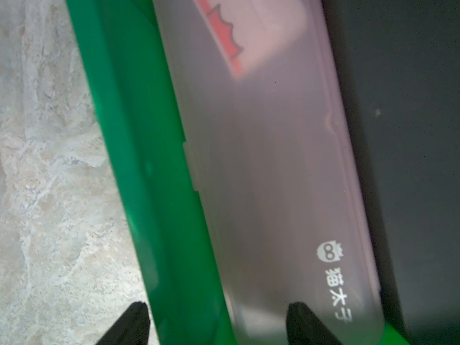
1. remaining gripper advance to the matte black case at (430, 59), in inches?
Around 1.3 inches to go.
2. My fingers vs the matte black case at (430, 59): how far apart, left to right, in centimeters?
Maybe 8.2 centimeters right.
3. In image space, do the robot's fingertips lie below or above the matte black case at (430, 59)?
In the image, the robot's fingertips are below the matte black case at (430, 59).
